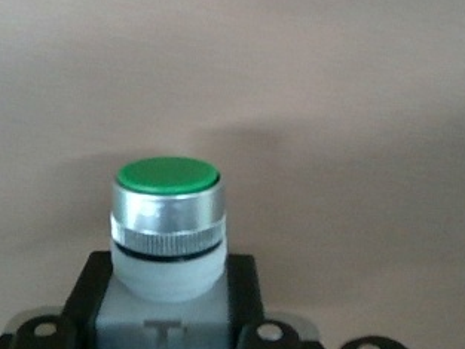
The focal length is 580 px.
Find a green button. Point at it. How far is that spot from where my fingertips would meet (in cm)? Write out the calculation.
Where the fingertips would meet: at (170, 310), depth ~ 16.4 cm
Green button: at (153, 175), depth ~ 13.9 cm
Ahead = object depth - fingertip depth = 13.9 - 16.4 = -2.5 cm
Right of the fingertips ~ -0.2 cm
Down from the fingertips ~ -4.2 cm
Total distance = sqrt(ahead**2 + right**2 + down**2) = sqrt((-2.5)**2 + (-0.2)**2 + (-4.2)**2) = 4.9 cm
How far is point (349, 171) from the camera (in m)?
0.17
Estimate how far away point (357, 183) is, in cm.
17.3
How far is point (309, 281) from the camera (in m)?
0.18
